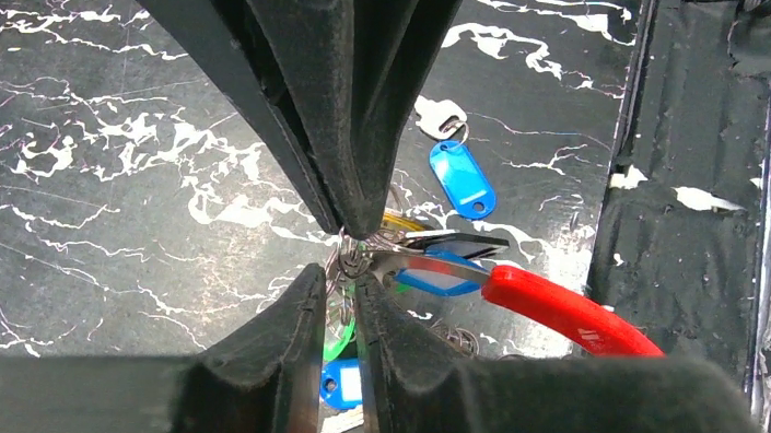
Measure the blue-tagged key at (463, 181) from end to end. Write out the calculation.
True size ≈ 4.9 cm
Opposite edges: (440, 143), (485, 217)
Size in the image = √((485 - 440)² + (217 - 143)²) = 87 px
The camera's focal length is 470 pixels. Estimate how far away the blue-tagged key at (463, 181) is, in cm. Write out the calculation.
Depth = focal length · true size / size in the image = 470 · 4.9 / 87 = 26.5 cm
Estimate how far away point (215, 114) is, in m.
0.296
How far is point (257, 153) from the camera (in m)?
0.281
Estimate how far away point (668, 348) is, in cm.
21.3
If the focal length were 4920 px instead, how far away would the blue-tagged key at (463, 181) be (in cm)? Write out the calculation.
Depth = focal length · true size / size in the image = 4920 · 4.9 / 87 = 277.1 cm
